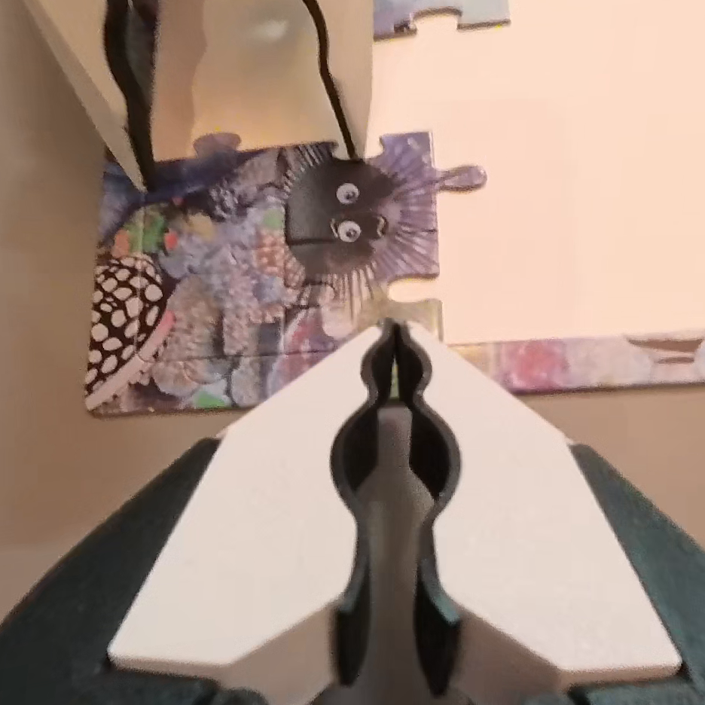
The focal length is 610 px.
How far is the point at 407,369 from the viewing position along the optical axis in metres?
0.124

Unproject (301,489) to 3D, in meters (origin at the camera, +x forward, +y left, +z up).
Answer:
(0.086, 0.007, -0.020)

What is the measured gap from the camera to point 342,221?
190mm

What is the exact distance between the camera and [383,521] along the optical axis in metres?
0.164

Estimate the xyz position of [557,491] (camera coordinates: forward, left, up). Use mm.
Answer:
(83, -29, -20)

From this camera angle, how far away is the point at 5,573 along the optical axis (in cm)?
18.2

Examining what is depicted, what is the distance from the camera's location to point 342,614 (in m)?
0.069

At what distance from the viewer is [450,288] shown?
0.178 m

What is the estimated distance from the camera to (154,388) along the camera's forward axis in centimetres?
18.8

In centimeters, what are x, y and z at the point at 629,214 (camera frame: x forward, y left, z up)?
(17.3, -8.2, 4.0)

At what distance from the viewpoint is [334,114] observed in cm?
18.7

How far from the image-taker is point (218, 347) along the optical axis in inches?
7.39
